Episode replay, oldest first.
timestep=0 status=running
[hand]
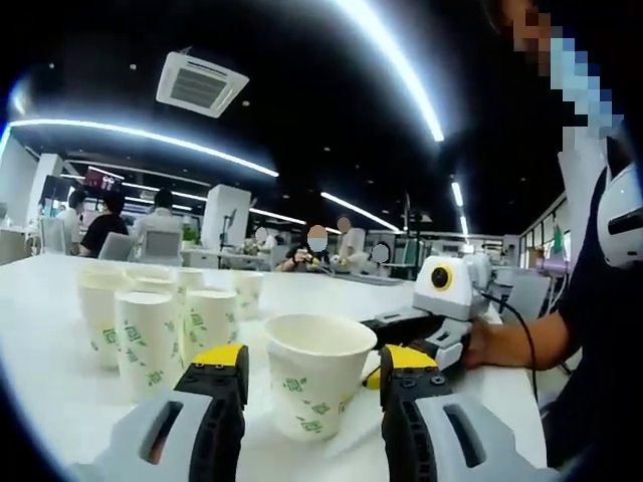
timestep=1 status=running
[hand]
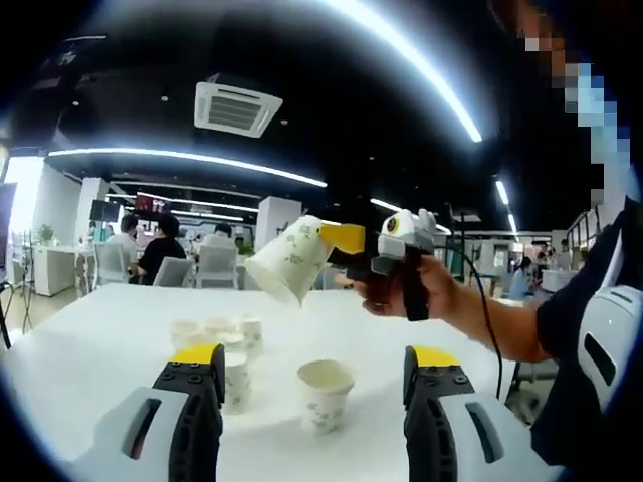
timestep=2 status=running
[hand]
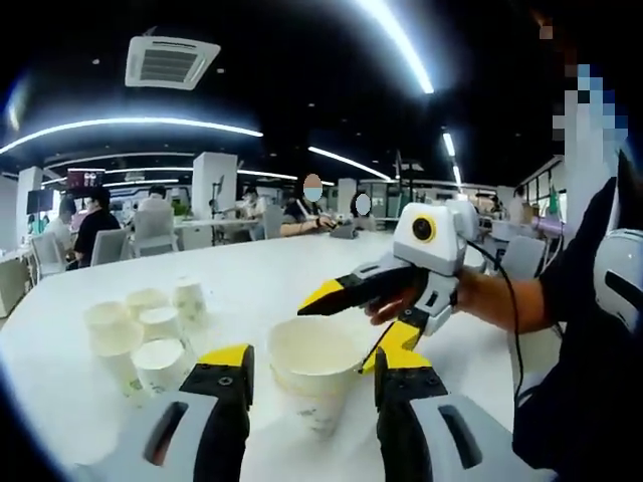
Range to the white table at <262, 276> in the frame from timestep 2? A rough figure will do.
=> 0.6 m
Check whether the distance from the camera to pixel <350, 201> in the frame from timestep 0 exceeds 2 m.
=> yes
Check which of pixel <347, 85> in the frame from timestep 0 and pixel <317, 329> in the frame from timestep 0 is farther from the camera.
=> pixel <347, 85> in the frame from timestep 0
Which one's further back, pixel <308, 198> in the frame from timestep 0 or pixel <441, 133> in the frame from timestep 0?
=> pixel <308, 198> in the frame from timestep 0
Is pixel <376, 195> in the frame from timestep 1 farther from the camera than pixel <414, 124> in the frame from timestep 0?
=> yes
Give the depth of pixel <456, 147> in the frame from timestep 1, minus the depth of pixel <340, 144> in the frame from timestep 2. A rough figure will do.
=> -2.1 m
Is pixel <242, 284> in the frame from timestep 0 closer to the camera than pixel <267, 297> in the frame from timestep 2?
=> yes
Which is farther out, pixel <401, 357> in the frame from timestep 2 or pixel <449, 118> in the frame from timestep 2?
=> pixel <449, 118> in the frame from timestep 2
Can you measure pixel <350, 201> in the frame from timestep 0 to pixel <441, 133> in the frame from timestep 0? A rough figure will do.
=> 3.3 m
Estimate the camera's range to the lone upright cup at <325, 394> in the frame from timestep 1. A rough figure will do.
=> 0.2 m
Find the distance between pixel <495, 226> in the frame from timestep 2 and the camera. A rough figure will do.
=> 2.1 m
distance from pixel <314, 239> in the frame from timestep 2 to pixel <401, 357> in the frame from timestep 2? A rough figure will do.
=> 1.3 m
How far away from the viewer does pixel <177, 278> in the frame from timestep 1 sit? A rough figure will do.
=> 1.5 m
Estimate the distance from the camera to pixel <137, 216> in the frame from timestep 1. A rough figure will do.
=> 2.1 m
